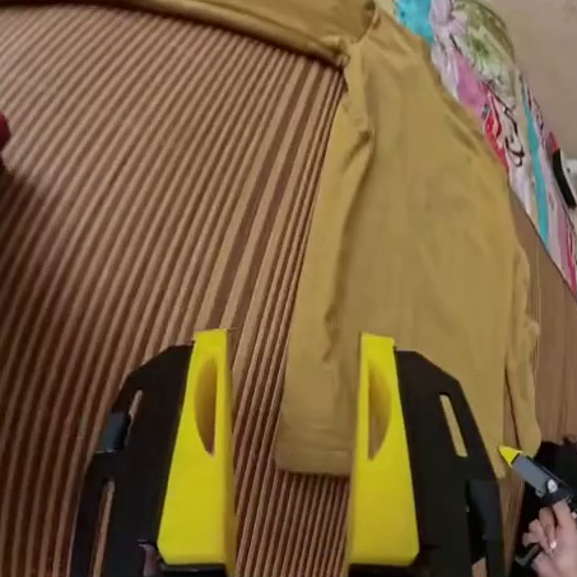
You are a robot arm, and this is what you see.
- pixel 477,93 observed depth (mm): 810
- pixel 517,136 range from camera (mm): 941
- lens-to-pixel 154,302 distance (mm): 241
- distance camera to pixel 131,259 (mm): 238
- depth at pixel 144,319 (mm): 236
